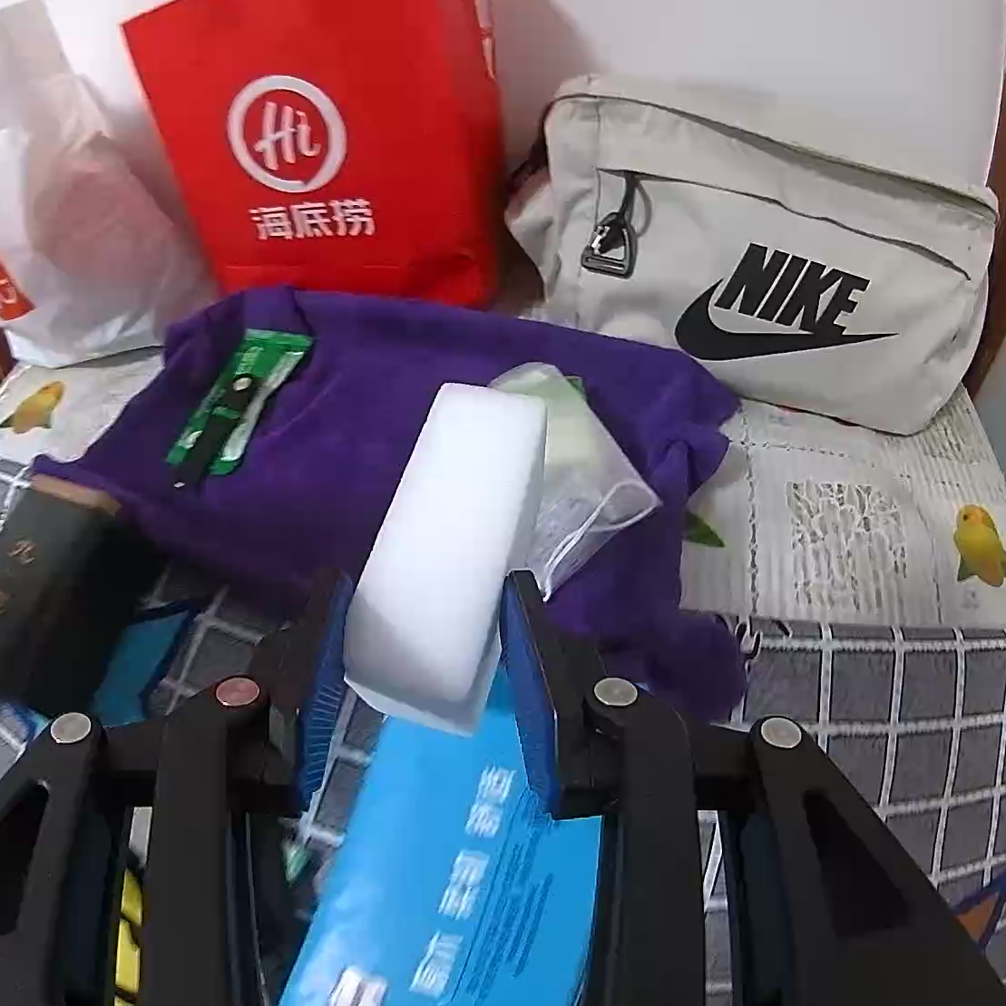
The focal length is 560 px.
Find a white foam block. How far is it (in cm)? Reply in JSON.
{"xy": [422, 643], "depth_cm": 10.6}
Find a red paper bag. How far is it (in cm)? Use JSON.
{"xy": [326, 99], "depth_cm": 28.8}
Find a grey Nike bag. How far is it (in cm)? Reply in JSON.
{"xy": [714, 226], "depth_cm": 26.7}
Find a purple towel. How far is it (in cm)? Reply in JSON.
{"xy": [306, 500], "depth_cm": 30.7}
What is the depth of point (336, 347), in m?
0.392
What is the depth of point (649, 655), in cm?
19.2
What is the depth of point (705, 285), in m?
0.280
